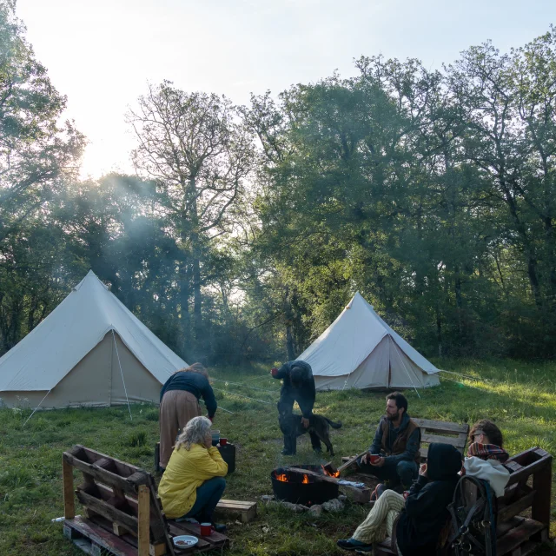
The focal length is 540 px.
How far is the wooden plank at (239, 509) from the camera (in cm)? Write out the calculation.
Opposite edges: (215, 509), (257, 513)
Real size ≈ 35.9 cm
Size in pixels = sqrt((257 - 215)^2 + (513 - 509)^2) = 42 px
Distance = focal length * real size / size in pixels = 540 * 35.9 / 42 = 461.6 cm
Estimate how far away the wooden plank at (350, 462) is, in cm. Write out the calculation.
Opposite edges: (337, 471), (365, 452)
Real size ≈ 36.0 cm
Size in pixels = sqrt((365 - 337)^2 + (471 - 452)^2) = 34 px
Distance = focal length * real size / size in pixels = 540 * 36.0 / 34 = 571.8 cm
